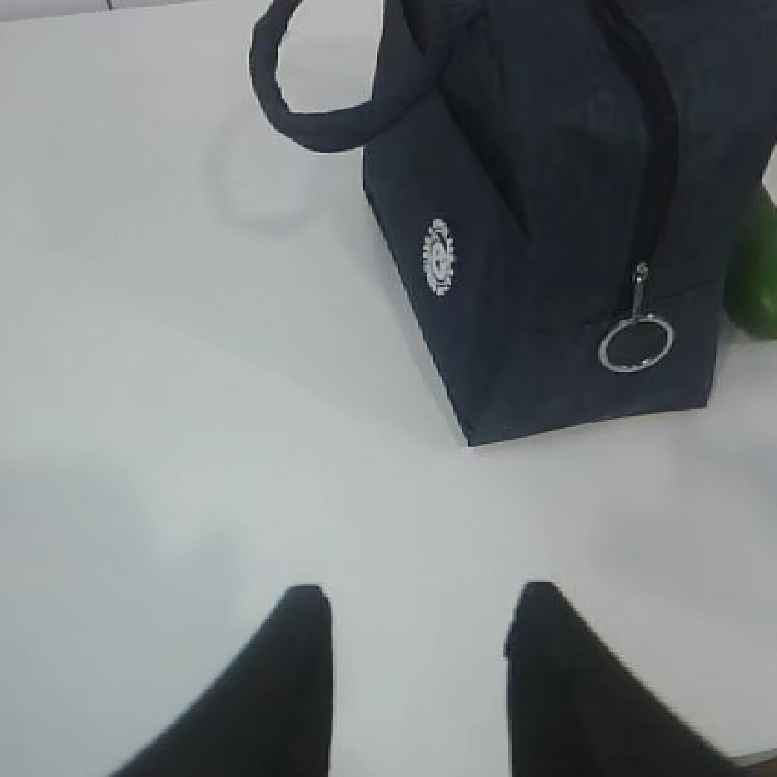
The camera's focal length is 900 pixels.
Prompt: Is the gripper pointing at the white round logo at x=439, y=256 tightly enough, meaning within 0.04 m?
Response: yes

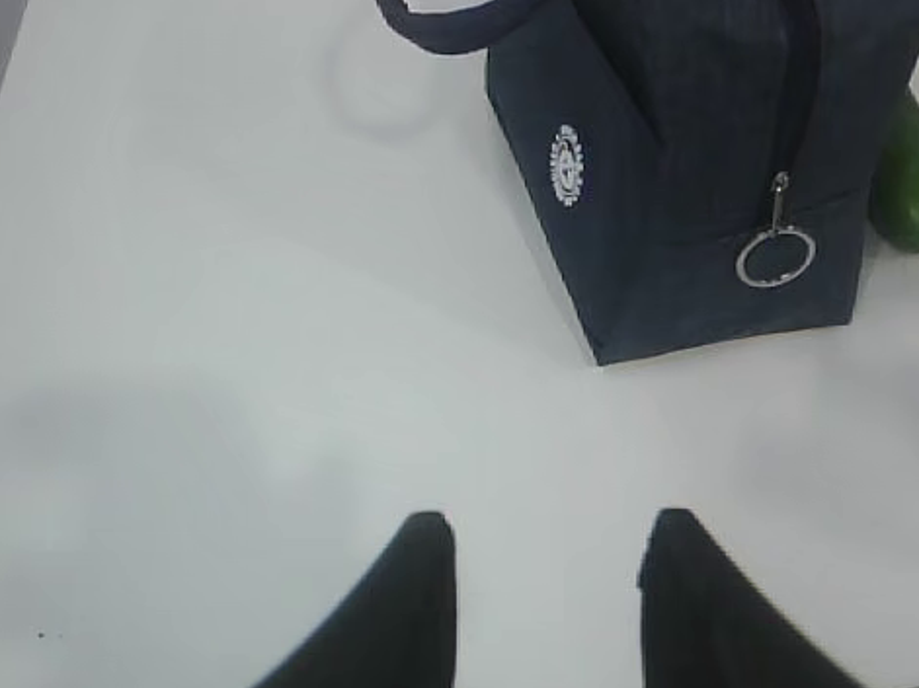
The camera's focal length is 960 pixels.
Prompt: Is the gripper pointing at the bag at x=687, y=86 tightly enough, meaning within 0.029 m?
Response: no

